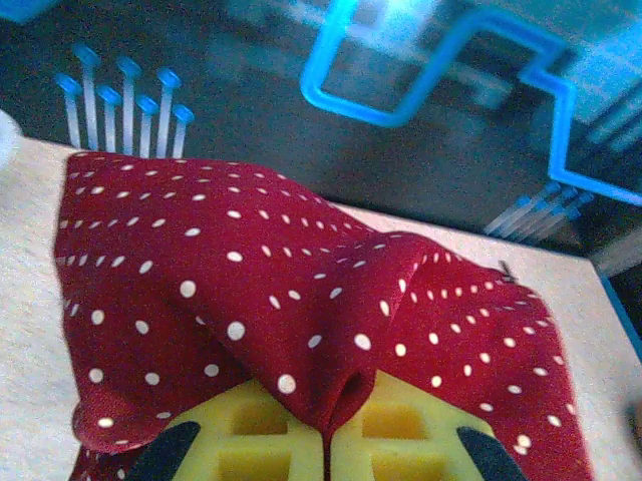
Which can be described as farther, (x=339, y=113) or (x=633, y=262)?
(x=633, y=262)

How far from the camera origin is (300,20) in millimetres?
351

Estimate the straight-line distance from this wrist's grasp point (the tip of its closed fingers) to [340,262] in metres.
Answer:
0.029

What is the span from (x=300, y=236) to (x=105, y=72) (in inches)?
14.94

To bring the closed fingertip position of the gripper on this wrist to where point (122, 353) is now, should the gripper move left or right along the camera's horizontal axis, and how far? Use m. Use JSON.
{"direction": "left", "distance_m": 0.045}

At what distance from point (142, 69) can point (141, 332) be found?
14.68 inches

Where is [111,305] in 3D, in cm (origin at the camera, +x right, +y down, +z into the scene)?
(-4.6, 1.4, 8.5)

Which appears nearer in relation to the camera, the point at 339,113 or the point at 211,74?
the point at 211,74

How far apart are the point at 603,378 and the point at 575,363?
0.052 m

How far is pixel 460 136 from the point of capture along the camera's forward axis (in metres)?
0.480

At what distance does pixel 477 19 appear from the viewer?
14.24 inches

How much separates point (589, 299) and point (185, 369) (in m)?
0.775

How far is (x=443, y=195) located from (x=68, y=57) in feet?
1.569

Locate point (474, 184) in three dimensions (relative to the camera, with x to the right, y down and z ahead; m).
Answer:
(0.220, -0.079, 0.557)

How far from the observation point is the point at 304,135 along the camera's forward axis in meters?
0.460

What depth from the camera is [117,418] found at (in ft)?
0.286

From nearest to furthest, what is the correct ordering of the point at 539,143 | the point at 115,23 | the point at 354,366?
1. the point at 354,366
2. the point at 115,23
3. the point at 539,143

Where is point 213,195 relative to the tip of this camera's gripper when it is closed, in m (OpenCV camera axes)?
(-0.028, -0.045, 0.003)

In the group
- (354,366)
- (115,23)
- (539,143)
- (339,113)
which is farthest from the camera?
(539,143)

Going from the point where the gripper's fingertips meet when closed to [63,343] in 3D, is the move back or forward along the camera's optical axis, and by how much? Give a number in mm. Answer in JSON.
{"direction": "forward", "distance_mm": 247}

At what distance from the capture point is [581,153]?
51.8 centimetres

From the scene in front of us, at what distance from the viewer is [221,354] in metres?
0.085

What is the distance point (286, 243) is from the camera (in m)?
0.096

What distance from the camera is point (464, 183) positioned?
55.3cm

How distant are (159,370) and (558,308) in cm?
69.0

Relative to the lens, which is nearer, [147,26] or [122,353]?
[122,353]

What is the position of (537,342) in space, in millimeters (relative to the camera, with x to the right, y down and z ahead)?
(60, 28, 108)
